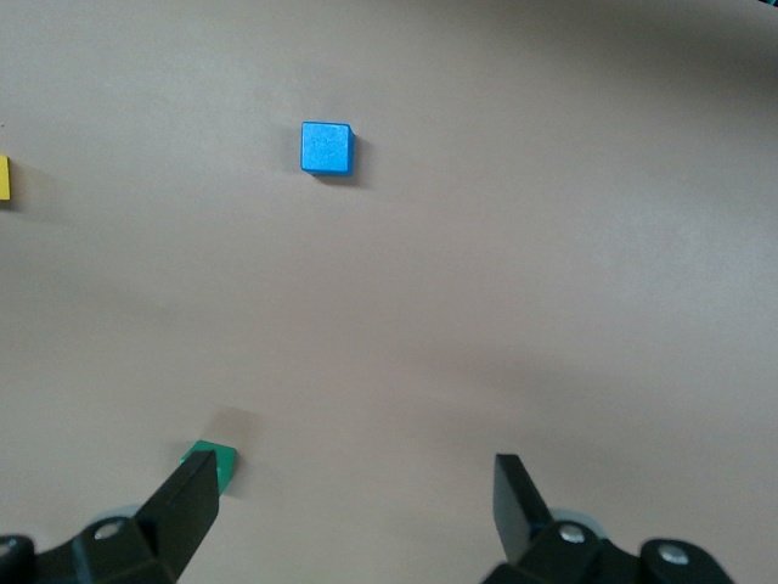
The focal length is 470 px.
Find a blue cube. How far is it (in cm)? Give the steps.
Location: (325, 146)
Endpoints: (300, 149), (354, 149)
Apparent size = 354 - 300 = 54 px
Actual size ~ 5.5 cm
Distance from the camera = focal length * actual size / apparent size = 470 * 5.5 / 54 = 47.9 cm
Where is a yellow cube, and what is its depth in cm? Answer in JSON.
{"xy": [3, 179], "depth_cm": 53.2}
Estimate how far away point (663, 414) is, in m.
0.57
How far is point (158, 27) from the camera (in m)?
0.51
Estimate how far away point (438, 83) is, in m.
0.51
